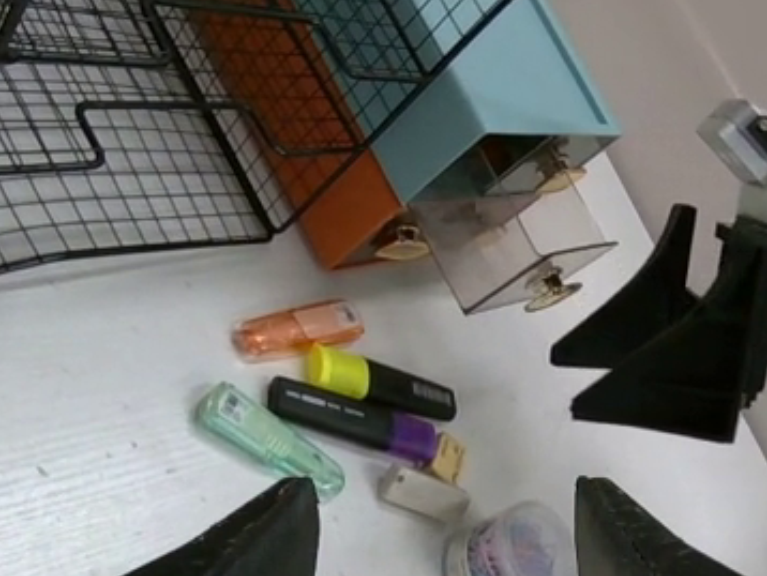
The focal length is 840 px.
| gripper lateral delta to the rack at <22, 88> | left 223 mm |
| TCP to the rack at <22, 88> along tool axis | 309 mm |
